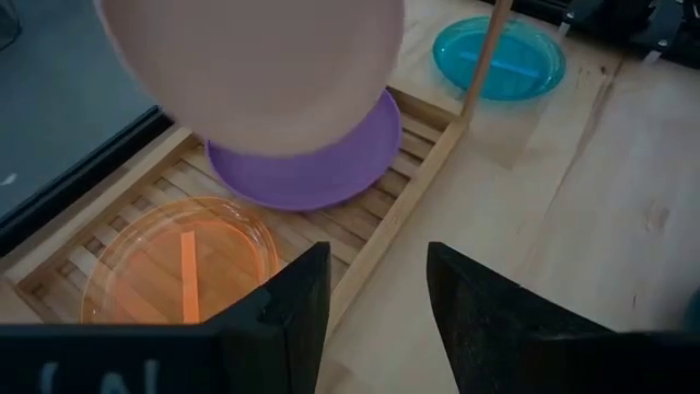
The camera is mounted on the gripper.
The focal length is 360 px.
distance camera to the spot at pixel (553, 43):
44.8 cm
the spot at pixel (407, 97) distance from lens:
39.4 cm
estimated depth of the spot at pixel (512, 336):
6.2 cm
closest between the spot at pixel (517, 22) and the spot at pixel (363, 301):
the spot at pixel (363, 301)
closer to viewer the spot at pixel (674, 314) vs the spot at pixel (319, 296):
the spot at pixel (319, 296)
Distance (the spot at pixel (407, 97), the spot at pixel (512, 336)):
36.1 cm
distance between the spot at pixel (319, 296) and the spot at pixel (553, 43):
50.2 cm
